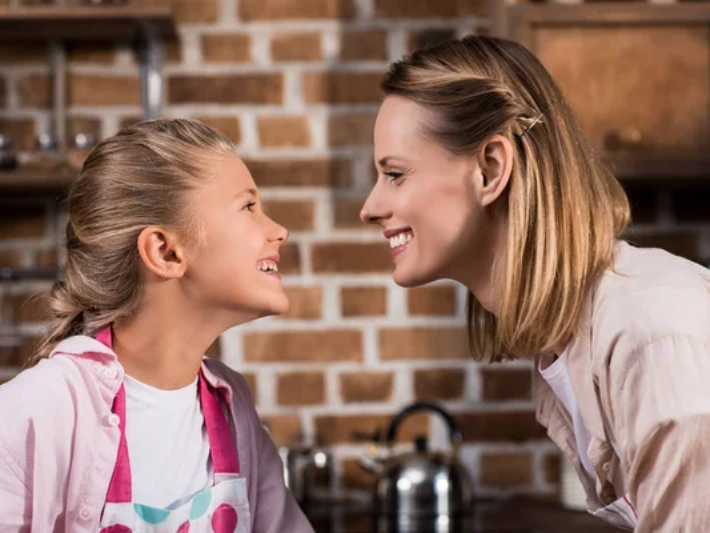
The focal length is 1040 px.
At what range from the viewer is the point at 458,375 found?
2.32 meters

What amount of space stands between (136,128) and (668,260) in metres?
0.75

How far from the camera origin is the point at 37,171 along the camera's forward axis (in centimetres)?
215

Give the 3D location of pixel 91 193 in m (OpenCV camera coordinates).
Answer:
(-0.37, -0.10, 1.44)

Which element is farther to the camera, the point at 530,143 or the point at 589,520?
the point at 589,520

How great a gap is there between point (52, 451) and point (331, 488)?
108 cm

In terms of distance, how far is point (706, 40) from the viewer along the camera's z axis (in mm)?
2129

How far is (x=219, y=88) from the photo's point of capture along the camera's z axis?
2.29m

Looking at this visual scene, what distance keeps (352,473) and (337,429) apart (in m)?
0.10

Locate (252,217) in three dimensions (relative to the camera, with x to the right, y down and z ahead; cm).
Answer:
(-14, -7, 147)

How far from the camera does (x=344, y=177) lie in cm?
231

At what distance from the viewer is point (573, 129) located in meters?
1.39

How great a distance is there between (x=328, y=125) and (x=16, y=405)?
1201 mm

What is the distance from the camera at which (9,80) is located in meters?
2.30

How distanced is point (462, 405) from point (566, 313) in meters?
1.06

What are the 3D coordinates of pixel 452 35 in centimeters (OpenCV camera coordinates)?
(22, -51, 232)

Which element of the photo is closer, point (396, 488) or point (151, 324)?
point (151, 324)

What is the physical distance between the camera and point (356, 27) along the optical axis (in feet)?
7.57

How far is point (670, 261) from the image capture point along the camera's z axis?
4.17 feet

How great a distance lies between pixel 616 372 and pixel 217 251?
0.57m

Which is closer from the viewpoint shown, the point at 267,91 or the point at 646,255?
the point at 646,255
